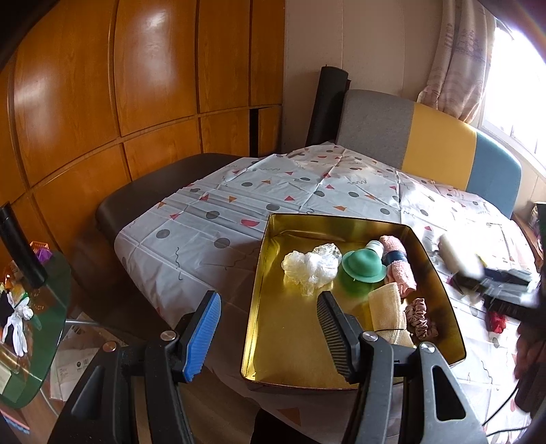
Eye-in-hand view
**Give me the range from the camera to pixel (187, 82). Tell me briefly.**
Maybe 26.0 inches.

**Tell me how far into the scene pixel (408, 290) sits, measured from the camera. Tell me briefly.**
About 10.1 inches.

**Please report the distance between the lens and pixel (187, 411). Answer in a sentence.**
That's 19.5 inches.

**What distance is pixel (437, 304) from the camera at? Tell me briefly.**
Roughly 9.1 inches from the viewpoint.

